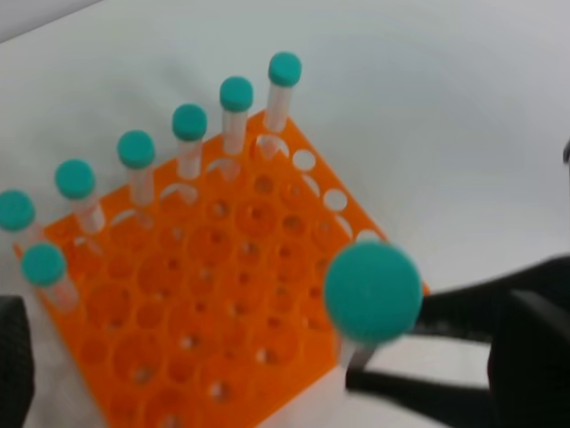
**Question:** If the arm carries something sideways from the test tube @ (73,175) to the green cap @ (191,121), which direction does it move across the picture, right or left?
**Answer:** Right

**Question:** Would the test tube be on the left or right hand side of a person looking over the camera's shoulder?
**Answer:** Left

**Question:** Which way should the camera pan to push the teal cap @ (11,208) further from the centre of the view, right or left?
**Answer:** Right

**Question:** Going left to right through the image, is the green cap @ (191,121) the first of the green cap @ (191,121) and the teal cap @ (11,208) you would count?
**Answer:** No

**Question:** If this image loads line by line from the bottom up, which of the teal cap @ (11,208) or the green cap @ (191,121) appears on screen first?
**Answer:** The teal cap

